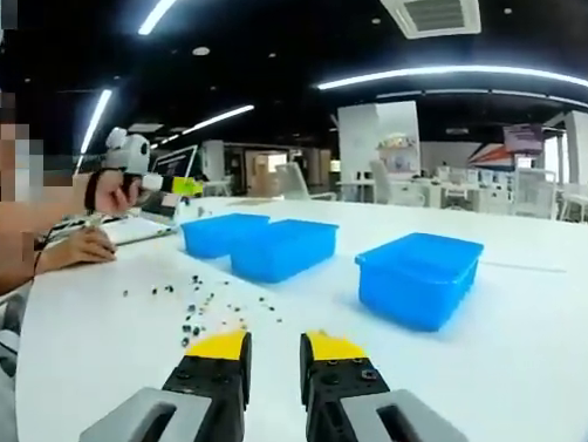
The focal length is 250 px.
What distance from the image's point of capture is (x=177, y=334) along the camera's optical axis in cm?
20.9

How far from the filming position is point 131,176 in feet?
1.087

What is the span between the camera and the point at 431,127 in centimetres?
442.2

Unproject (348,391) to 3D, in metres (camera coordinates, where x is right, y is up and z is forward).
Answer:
(0.018, -0.054, 0.064)

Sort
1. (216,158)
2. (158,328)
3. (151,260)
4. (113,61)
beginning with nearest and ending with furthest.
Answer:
(158,328) < (151,260) < (113,61) < (216,158)

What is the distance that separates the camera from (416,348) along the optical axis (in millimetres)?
181

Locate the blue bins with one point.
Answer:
(416,276)

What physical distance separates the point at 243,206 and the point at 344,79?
3538mm

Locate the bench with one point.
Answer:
[549, 320]

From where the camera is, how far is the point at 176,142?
4489 mm

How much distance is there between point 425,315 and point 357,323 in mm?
71

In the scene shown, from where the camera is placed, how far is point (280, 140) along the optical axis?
15.763ft

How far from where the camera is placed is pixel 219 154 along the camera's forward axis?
4569mm

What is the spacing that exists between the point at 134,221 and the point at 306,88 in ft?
13.511

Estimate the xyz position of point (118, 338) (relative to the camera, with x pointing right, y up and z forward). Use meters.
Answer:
(-0.176, -0.123, 0.184)

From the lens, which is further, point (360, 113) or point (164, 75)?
point (360, 113)

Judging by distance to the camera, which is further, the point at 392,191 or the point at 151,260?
the point at 392,191

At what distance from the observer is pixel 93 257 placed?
0.378m

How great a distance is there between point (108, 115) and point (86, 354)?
5247mm
